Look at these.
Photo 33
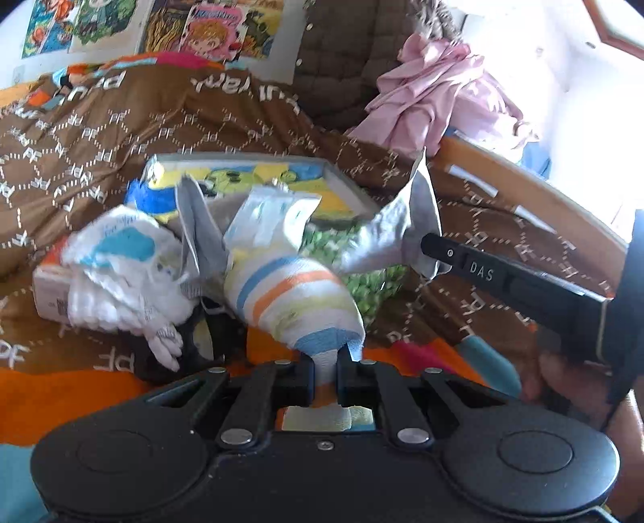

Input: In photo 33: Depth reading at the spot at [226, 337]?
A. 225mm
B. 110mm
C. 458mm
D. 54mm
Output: A
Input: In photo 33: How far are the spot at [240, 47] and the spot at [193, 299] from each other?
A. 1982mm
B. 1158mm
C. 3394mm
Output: B
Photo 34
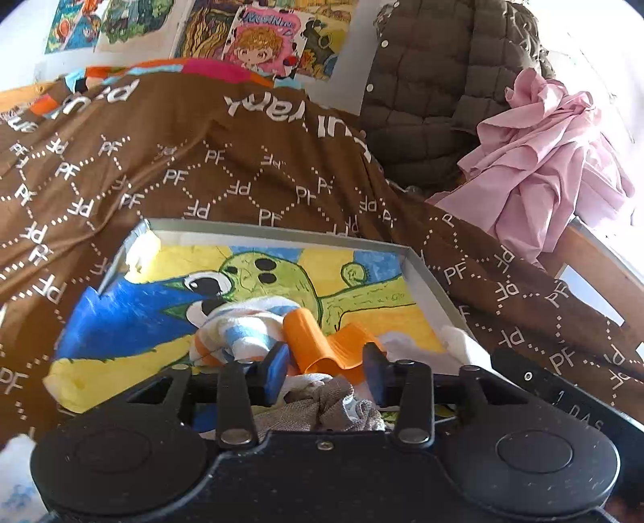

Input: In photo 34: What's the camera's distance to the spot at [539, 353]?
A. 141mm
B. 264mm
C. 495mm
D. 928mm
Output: B
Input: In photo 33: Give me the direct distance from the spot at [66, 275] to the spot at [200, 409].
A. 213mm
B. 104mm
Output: A
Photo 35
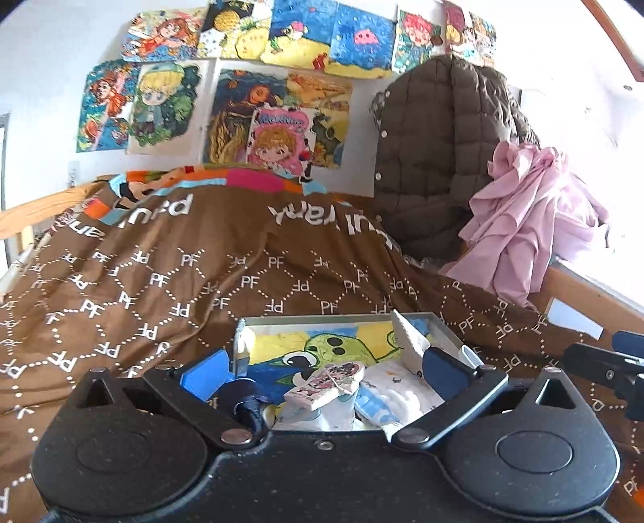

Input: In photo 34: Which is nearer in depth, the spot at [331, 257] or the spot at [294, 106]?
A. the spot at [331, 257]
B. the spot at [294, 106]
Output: A
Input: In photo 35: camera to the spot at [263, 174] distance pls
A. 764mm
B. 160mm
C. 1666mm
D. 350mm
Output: A
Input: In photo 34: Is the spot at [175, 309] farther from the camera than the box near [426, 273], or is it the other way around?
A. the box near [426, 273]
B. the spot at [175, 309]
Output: A
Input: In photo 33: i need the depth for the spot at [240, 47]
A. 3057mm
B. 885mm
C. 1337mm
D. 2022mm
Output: B
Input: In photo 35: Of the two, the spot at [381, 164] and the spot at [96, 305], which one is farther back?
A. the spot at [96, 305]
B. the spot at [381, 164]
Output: B
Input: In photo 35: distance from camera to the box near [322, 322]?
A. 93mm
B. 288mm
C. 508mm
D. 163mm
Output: C
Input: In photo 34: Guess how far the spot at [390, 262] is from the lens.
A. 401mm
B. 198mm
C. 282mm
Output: A
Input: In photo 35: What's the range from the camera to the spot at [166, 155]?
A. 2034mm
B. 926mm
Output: B
